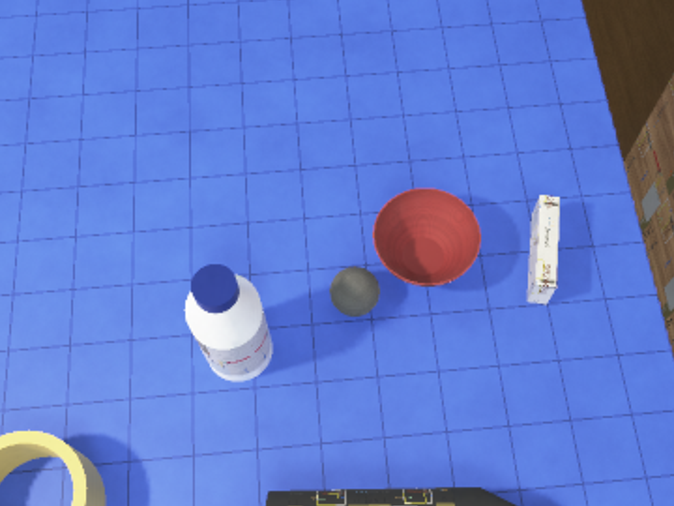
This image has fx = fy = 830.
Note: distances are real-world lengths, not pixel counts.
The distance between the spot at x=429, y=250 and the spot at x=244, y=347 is 19.1 cm.
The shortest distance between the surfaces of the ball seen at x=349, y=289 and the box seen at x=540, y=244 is 12.1 cm.
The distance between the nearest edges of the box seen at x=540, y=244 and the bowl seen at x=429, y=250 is 4.6 cm.
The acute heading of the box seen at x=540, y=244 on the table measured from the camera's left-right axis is 82°.
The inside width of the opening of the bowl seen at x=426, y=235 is 8.3 cm.
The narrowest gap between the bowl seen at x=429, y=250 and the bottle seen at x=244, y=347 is 10.0 cm.
